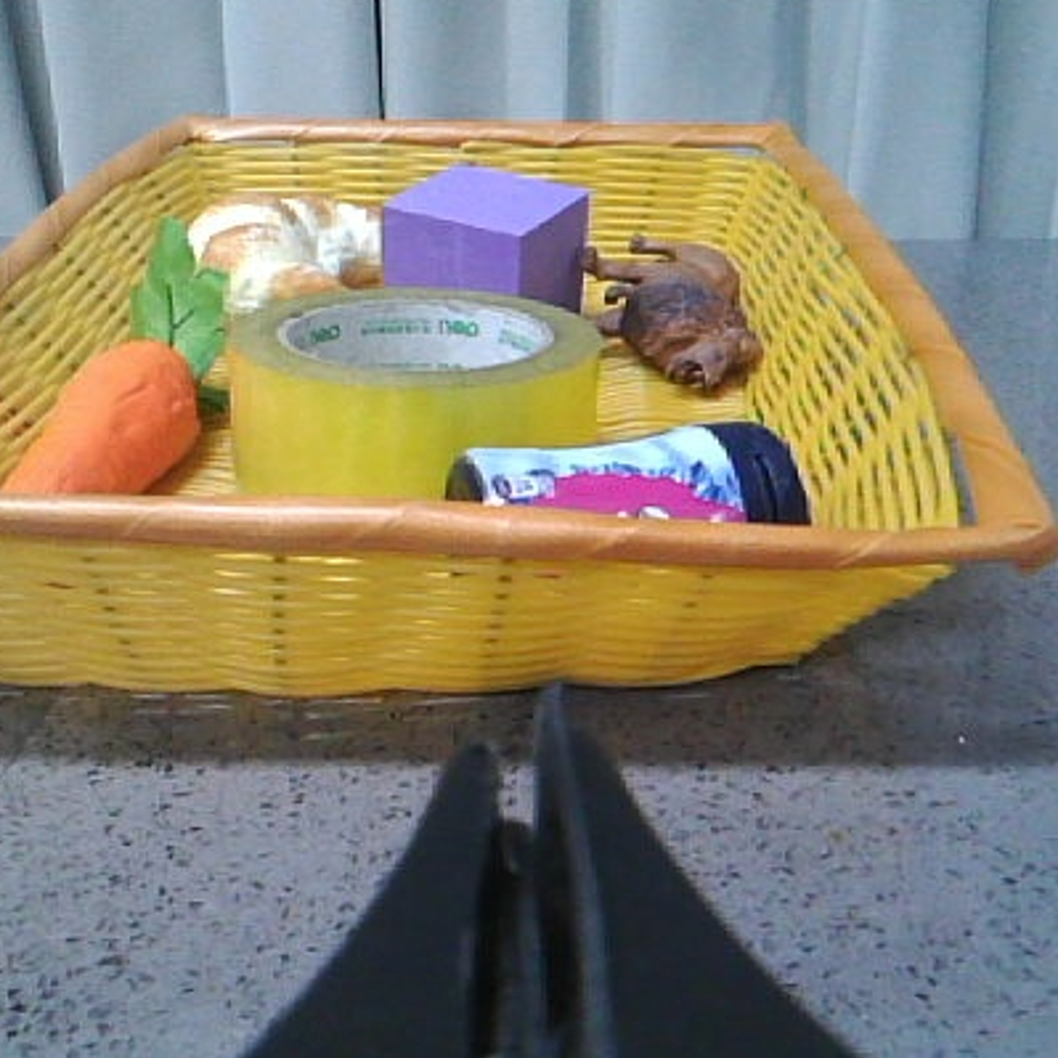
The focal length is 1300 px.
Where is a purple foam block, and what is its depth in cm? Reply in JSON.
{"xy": [483, 234], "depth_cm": 46.5}
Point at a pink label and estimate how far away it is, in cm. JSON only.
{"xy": [635, 489], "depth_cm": 29.6}
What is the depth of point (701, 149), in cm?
58.7
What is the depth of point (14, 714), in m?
0.305
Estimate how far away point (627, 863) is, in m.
0.090
